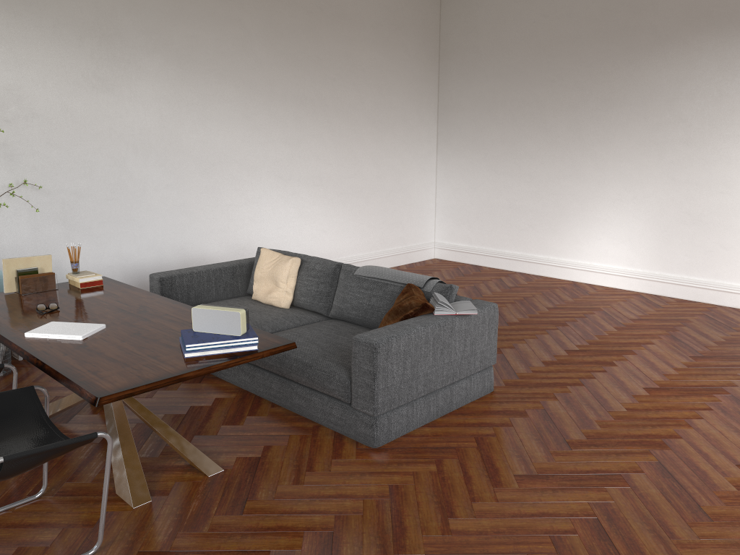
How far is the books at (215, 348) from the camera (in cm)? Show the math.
Edges: (183, 352), (258, 346)
True size ~ 37.2 cm
Size in pixels = sqrt((258 - 183)**2 + (352 - 346)**2) = 75 px
Focal length ~ 640 px
Distance = focal length * true size / size in pixels = 640 * 37.2 / 75 = 317.4 cm
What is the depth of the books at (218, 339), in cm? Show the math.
Edges: (180, 340), (257, 336)
True size ~ 38.2 cm
Size in pixels = sqrt((257 - 180)**2 + (340 - 336)**2) = 77 px
Distance = focal length * true size / size in pixels = 640 * 38.2 / 77 = 317.5 cm
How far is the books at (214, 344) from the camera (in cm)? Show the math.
Edges: (181, 344), (258, 343)
True size ~ 37.9 cm
Size in pixels = sqrt((258 - 181)**2 + (344 - 343)**2) = 77 px
Distance = focal length * true size / size in pixels = 640 * 37.9 / 77 = 315.0 cm
